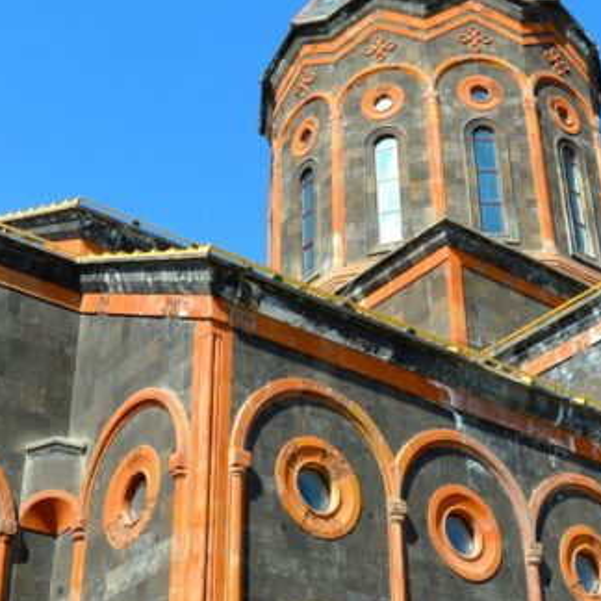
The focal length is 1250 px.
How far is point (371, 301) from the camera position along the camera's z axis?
24.0 m

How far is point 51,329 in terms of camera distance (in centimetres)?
1656

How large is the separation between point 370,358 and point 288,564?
10.7ft

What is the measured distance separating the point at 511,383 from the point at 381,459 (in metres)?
2.86

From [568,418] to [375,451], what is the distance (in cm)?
388

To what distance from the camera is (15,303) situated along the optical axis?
16.4 metres

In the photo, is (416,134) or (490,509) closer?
(490,509)

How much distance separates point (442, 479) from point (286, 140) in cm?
1332

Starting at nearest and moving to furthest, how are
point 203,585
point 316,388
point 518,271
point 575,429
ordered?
point 203,585 < point 316,388 < point 575,429 < point 518,271

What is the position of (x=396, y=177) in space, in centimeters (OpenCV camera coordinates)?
(196, -253, 2560)

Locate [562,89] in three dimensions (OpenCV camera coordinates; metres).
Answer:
(5.66, -4.54, 26.85)

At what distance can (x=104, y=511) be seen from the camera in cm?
1484

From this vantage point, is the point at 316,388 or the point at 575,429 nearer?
the point at 316,388

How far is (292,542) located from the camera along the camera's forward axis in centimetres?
1417

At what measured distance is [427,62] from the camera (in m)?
26.2

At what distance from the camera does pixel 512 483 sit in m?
17.1

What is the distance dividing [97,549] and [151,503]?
3.58ft

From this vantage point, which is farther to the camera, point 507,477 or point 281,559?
point 507,477

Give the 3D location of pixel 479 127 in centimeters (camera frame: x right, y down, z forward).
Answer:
(369, -358, 2571)

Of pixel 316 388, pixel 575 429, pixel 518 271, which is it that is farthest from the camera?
pixel 518 271

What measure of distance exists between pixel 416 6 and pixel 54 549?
52.2ft

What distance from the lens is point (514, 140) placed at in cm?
2561

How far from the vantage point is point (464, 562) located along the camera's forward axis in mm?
16000
